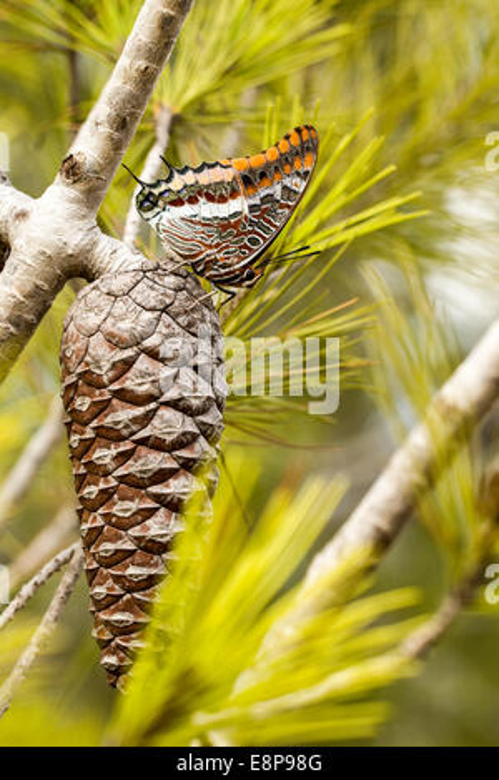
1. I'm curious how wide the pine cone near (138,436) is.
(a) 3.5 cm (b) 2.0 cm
(a) 3.5 cm
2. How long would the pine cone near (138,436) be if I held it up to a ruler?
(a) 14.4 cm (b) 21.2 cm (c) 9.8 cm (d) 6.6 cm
(c) 9.8 cm
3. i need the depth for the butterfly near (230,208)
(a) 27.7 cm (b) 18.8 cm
(a) 27.7 cm
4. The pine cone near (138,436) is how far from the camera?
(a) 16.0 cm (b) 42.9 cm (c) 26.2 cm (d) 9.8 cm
(c) 26.2 cm
